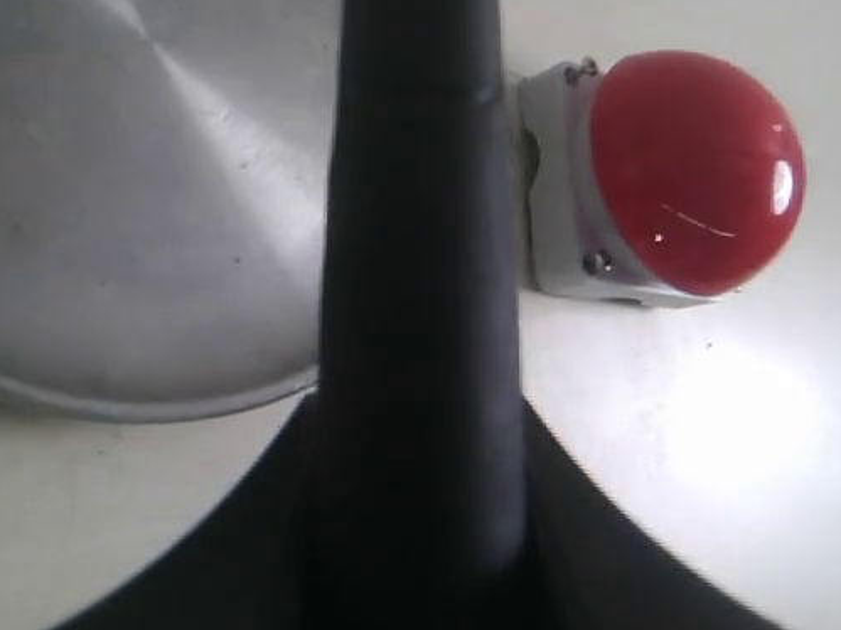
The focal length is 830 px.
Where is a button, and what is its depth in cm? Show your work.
Location: (693, 169)
Opposite edges: (526, 190), (805, 168)
Span in the image = sqrt((805 - 526)^2 + (190 - 168)^2) = 280 px
True span ≈ 9.5 cm
Depth = focal length * true span / span in the image = 830 * 9.5 / 280 = 28.2 cm
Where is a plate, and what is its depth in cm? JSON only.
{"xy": [78, 165], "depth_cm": 20.6}
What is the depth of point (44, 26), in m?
0.208
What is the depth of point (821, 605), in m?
0.373
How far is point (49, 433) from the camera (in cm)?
19.0
